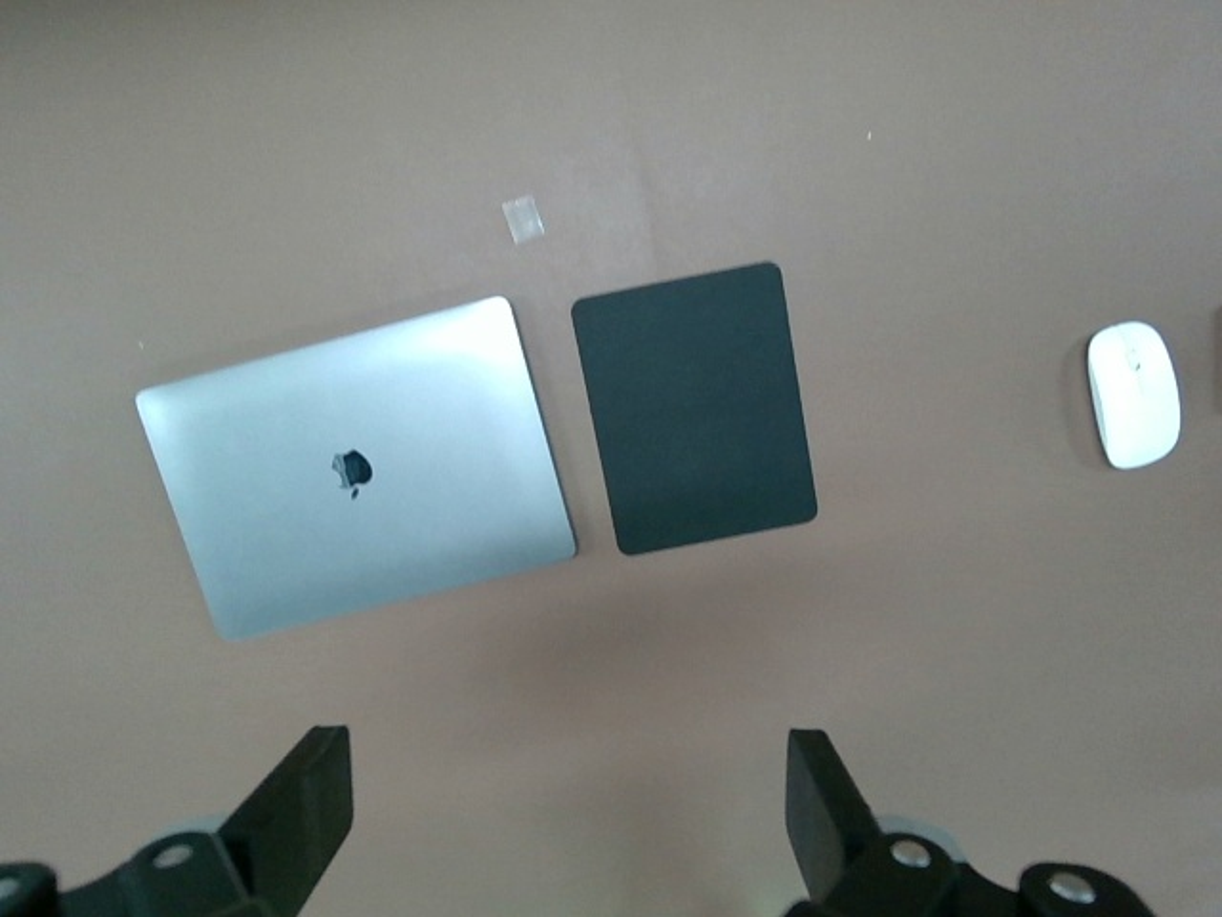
Tell me the actual length of the mouse located at (1135, 392). In centimeters, please.

11.0 cm

Quick check: width of the mouse located at (1135, 392), in centimeters?

6.2 cm

